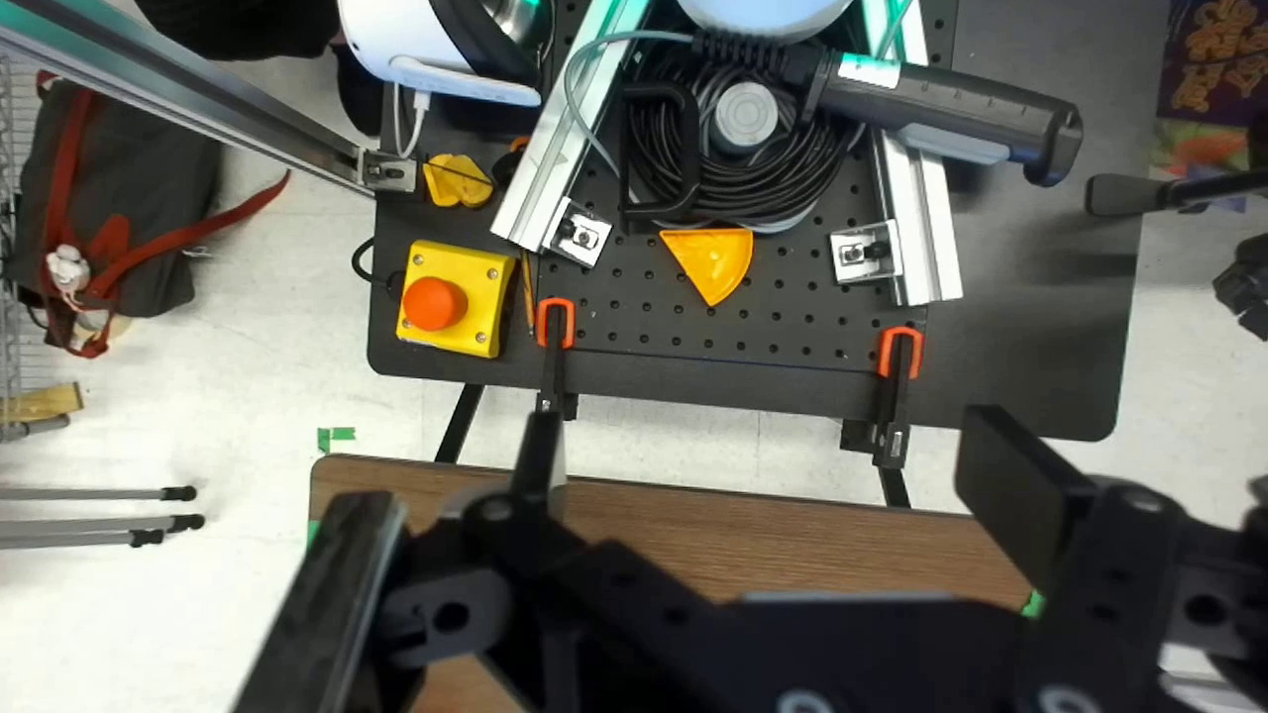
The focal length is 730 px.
1. Quick check: width of the emergency stop (mm)? A rough figure will do. Tell me briefly.
The true width of the emergency stop is 79 mm.
2. I want to know how far the emergency stop is from the camera. Give it in mm. A rough figure will do. Tell me briefly.
From where the picture was taken, the emergency stop is about 571 mm away.
